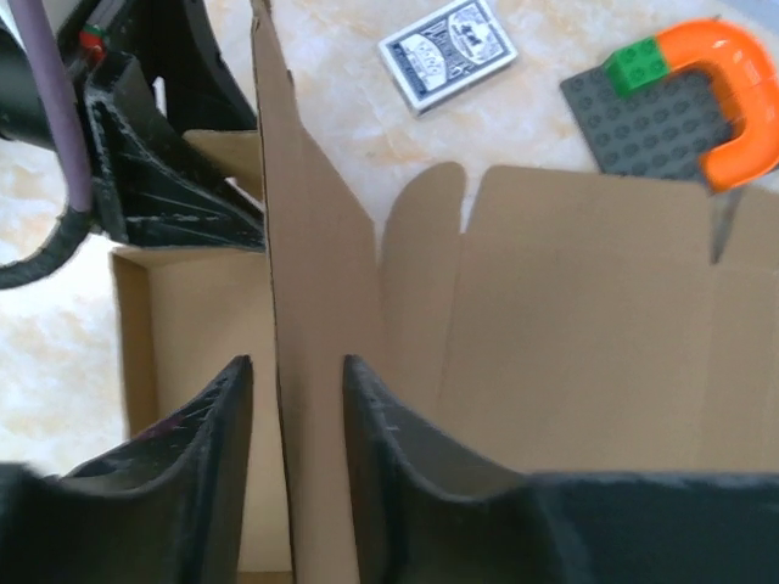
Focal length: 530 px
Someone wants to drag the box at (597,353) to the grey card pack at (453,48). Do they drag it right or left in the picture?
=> left
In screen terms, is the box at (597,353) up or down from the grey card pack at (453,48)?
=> down
